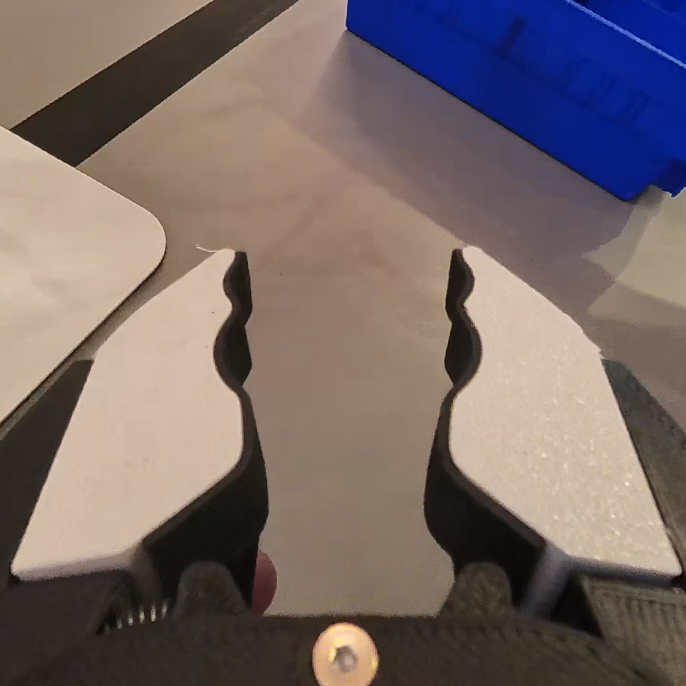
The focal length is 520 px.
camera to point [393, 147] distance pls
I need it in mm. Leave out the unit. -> 356
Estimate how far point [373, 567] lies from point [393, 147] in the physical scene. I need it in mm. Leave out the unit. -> 265
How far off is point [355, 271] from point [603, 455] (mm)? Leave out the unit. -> 237
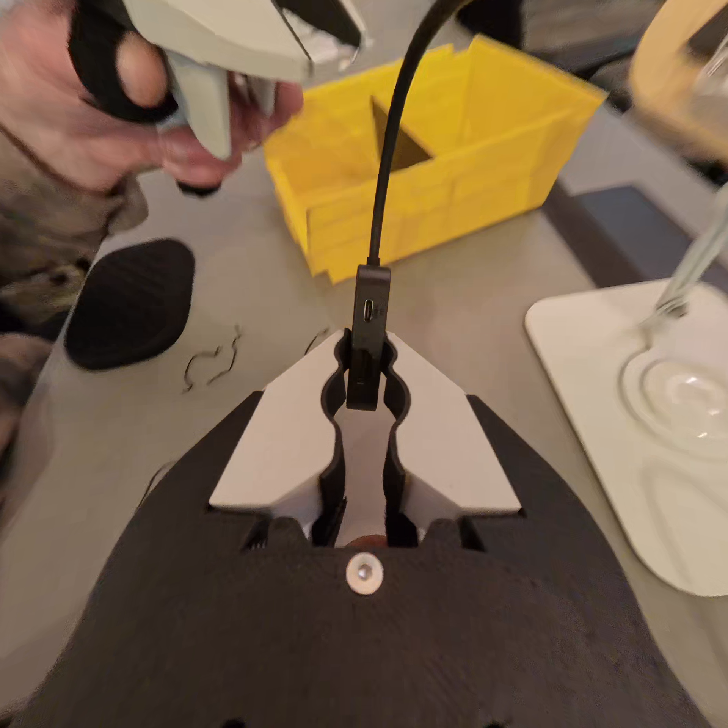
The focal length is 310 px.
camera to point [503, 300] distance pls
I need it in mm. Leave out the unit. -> 300
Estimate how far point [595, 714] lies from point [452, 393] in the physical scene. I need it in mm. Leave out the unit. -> 67
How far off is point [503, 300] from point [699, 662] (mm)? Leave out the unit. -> 265
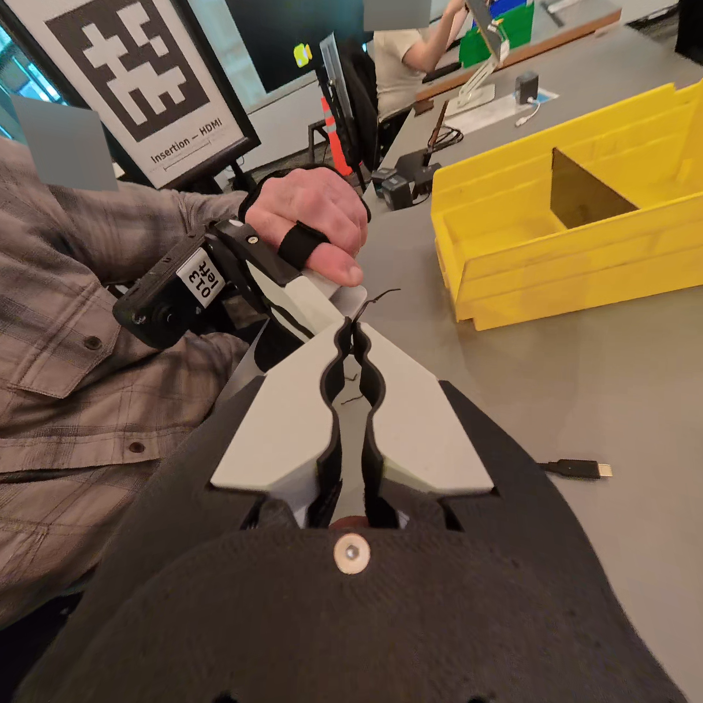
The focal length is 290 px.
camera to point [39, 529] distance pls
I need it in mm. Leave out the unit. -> 222
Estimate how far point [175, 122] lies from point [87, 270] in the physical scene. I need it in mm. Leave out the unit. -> 390
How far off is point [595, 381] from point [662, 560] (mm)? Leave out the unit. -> 123
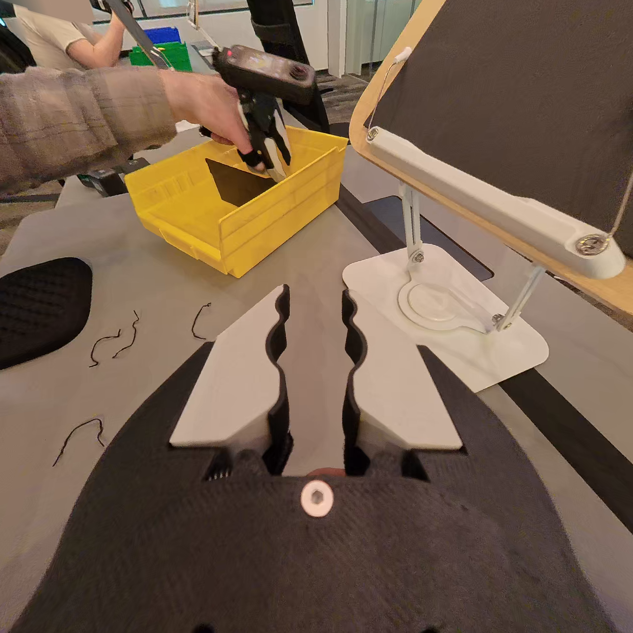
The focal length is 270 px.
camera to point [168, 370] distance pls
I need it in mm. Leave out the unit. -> 302
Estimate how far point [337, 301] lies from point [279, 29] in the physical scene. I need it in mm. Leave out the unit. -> 1073
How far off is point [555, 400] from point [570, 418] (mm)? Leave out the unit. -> 18
